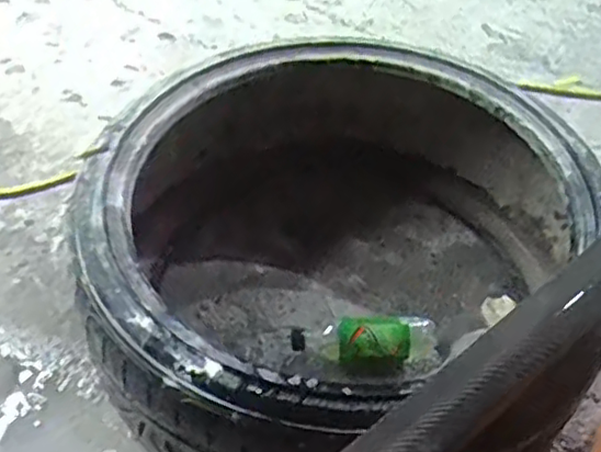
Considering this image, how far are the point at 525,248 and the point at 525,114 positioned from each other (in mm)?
225

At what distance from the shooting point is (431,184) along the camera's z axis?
110.4cm

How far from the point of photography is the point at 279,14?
158.3 cm

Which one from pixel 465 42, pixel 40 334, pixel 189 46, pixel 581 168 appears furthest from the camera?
pixel 465 42

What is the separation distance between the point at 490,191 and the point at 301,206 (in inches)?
11.54

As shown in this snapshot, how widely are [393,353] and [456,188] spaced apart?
33.3 cm

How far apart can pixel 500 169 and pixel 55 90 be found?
0.854m

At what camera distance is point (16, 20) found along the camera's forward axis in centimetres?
149.9

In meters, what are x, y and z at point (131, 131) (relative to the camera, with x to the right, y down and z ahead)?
(-0.202, -0.113, 0.830)

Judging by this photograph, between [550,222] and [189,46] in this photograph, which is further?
[189,46]

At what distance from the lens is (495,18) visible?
1671mm

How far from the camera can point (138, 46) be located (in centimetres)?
144.6

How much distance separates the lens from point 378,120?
1.086 meters

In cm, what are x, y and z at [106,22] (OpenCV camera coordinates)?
(-41.2, -43.3, 149.5)

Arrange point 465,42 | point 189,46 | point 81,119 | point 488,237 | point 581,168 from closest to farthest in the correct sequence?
point 581,168 < point 488,237 < point 81,119 < point 189,46 < point 465,42

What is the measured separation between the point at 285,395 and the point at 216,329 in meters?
0.367

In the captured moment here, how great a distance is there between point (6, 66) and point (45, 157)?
11.54 inches

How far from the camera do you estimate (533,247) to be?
3.301 feet

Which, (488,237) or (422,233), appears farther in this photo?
(422,233)

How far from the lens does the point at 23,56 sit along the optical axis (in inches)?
55.04

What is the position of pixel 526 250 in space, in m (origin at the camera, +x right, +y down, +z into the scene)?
(0.344, 0.037, 1.009)

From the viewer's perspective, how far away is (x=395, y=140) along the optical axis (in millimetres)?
1098

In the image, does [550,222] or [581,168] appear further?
[550,222]
